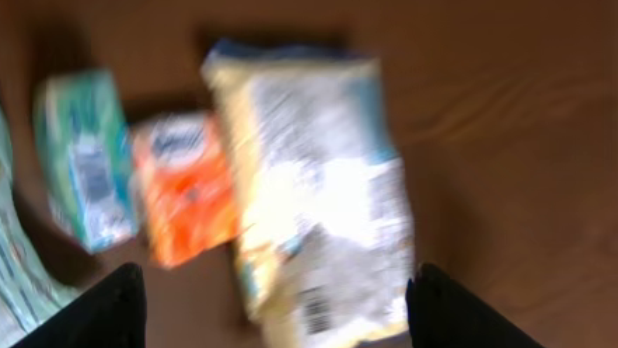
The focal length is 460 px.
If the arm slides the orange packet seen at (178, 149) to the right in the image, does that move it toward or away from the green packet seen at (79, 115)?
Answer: away from
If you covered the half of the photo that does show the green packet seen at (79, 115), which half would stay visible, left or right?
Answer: right
